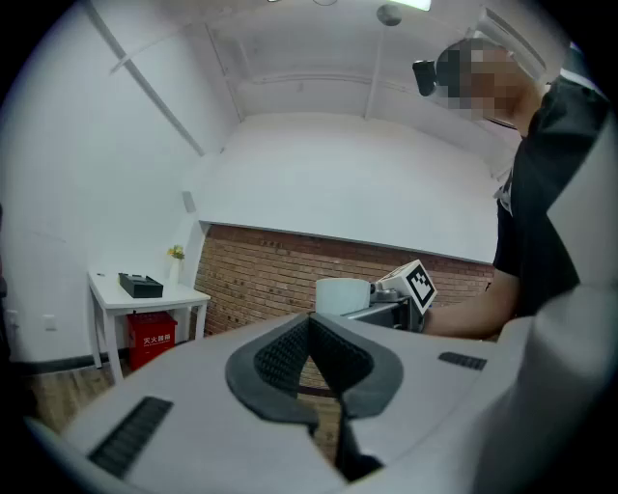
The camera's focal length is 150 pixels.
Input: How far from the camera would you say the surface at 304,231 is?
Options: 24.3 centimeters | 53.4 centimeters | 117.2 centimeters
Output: 117.2 centimeters
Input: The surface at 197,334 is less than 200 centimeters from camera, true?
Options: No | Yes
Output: Yes
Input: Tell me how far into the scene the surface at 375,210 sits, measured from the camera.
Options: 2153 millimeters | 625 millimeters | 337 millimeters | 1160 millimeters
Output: 1160 millimeters
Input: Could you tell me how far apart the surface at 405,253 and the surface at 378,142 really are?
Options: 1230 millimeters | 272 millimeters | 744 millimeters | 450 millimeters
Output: 1230 millimeters
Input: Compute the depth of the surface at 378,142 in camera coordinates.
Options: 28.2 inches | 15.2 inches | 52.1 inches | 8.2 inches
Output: 52.1 inches
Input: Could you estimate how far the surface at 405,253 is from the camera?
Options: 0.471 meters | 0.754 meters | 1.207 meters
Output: 1.207 meters
